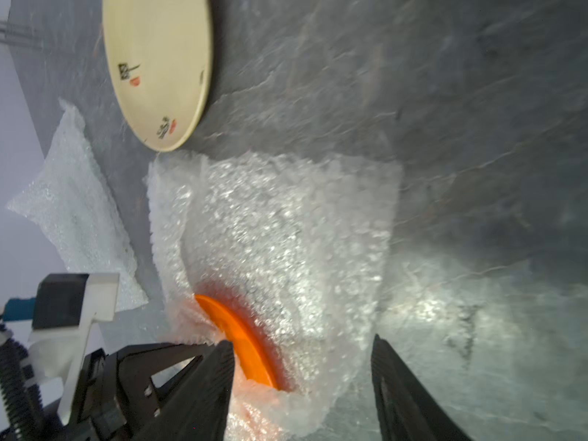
- the depth at the spot at x=497, y=99? Use cm. No need to be exact. Spell it out.
- ten centimetres
- Need depth of the spot at x=192, y=146 from the camera. Use cm. No need to be exact. Spell it out.
- twenty-two centimetres
- Work out how far the spot at x=379, y=250 is from the camera's viewpoint. Use cm. No need to be exact. Spell it out.
- fourteen centimetres
- If you stretched a string from the spot at x=353, y=419 straight to the spot at x=497, y=99, how long would it be? Use cm. No need to be exact. Spell it out.
- twenty centimetres
